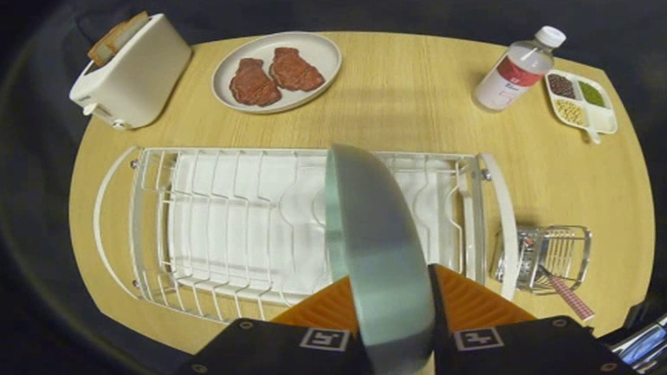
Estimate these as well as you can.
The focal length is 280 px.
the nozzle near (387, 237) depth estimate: not found
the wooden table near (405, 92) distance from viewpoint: 37.5 centimeters
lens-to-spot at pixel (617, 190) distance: 30.2 centimeters
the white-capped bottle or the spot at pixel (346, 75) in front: the white-capped bottle
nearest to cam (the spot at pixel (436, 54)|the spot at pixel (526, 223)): the spot at pixel (526, 223)
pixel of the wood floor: not in this picture
